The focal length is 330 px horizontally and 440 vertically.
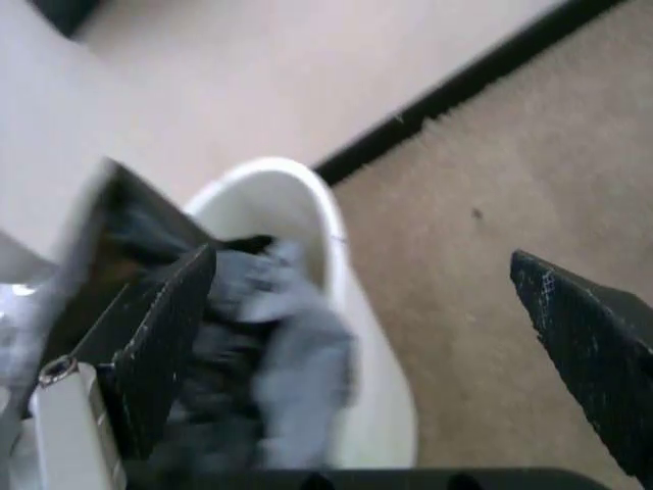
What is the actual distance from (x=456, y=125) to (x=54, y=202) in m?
0.772

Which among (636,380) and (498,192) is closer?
(636,380)

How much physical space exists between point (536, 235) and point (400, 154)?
25.5 cm

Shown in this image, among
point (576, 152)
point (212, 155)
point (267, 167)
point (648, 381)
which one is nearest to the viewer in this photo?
point (648, 381)

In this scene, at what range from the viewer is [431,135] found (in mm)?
598

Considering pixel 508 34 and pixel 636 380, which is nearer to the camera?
pixel 636 380

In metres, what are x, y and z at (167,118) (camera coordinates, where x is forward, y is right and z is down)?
(0.566, -0.268, -0.163)

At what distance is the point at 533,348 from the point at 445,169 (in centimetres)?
25.6

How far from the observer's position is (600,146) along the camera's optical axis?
444 mm

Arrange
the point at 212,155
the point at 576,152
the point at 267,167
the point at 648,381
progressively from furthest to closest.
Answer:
the point at 212,155 > the point at 576,152 > the point at 267,167 > the point at 648,381

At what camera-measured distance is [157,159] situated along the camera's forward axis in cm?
61.0

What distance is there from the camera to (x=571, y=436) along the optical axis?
0.337m

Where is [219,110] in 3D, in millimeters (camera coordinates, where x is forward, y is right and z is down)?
(565, -177, -173)

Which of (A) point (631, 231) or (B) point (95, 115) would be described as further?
(B) point (95, 115)

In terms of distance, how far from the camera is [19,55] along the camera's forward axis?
0.484 meters

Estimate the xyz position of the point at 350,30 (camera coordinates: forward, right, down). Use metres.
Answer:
(0.505, 0.042, -0.247)

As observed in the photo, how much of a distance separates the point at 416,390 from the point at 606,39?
19.53 inches

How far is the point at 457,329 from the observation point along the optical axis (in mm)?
443

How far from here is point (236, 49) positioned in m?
0.508

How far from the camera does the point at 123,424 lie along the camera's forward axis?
0.070 metres

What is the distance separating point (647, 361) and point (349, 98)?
0.546 meters

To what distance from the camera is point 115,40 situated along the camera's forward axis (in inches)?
19.09

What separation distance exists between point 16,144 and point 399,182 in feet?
2.200
